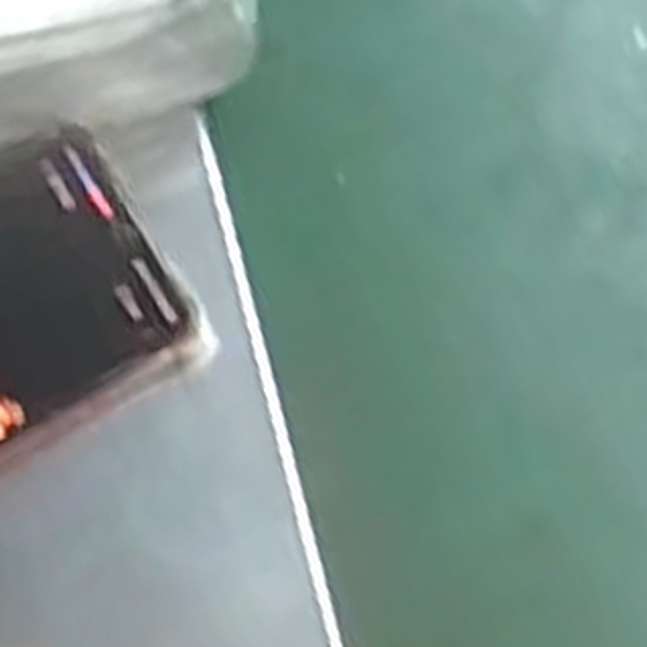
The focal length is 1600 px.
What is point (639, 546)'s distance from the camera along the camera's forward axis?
477mm

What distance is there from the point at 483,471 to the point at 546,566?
3.4cm

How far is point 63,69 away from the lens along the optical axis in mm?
439

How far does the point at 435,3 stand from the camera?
0.523 metres

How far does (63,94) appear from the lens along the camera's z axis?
455 millimetres

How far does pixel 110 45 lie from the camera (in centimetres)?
43.3

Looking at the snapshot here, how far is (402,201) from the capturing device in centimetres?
50.3

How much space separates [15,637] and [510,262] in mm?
188

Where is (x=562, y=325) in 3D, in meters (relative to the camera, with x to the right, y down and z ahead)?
(0.074, 0.001, 0.498)

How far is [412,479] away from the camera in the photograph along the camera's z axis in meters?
0.486

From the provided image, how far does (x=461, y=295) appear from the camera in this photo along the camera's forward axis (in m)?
0.499

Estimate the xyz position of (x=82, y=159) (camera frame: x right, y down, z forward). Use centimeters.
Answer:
(-7.1, -4.8, 46.8)

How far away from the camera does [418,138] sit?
51.1 cm

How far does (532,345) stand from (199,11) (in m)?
0.148

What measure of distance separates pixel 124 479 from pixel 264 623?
0.193ft

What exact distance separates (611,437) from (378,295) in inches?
3.28

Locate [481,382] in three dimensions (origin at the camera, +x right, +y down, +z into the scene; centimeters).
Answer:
(4.9, 1.8, 49.3)

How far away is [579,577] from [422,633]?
0.161ft
